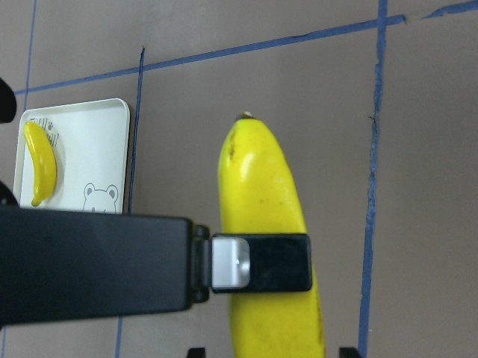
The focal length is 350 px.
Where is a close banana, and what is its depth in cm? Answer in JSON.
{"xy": [37, 141], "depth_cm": 72.1}
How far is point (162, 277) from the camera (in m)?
0.131
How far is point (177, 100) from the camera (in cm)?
55.7
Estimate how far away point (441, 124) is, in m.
0.354
